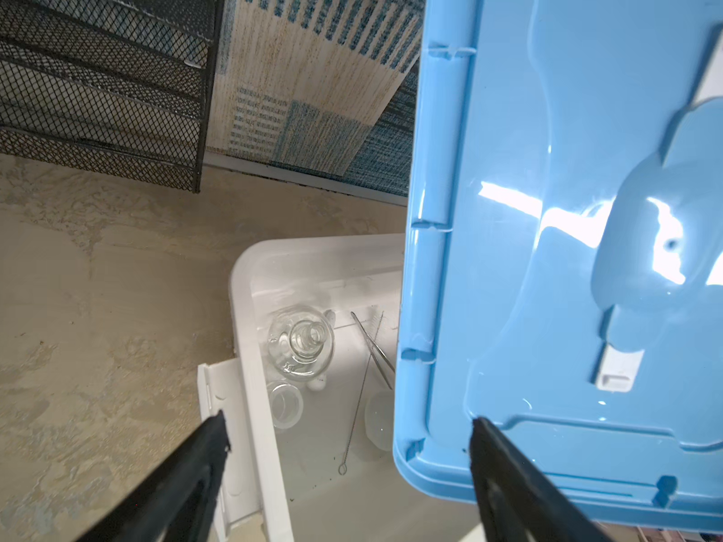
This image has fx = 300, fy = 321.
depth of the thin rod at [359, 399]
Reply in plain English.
The thin rod at [359, 399] has a depth from the camera of 0.398 m.

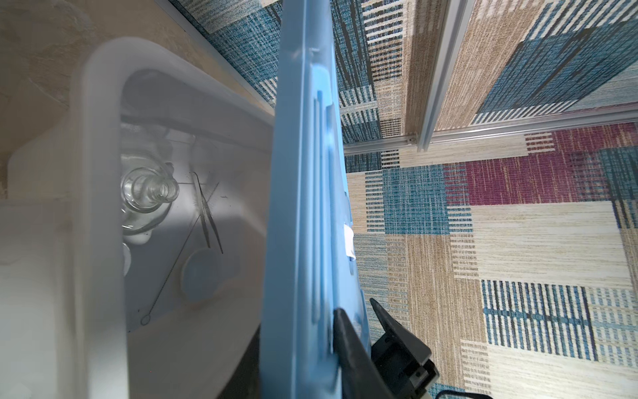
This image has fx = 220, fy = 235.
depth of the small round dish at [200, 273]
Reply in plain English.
The small round dish at [200, 273] has a depth from the camera of 0.331 m.

